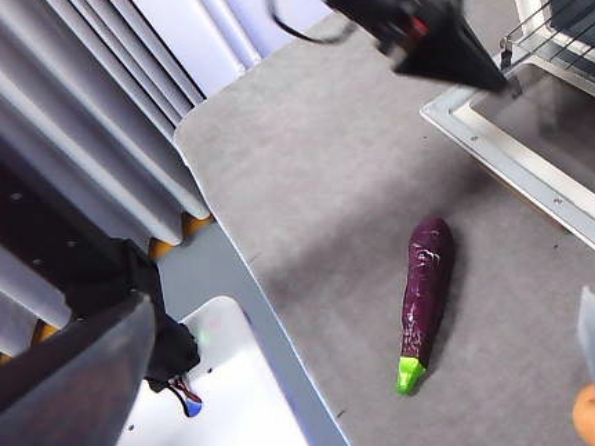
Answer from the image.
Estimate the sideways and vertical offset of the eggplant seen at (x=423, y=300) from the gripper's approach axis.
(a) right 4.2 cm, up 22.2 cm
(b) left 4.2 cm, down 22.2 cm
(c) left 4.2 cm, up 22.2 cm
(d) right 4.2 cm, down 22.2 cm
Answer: d
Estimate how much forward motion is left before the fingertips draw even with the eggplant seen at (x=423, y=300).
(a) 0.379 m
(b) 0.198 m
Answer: a
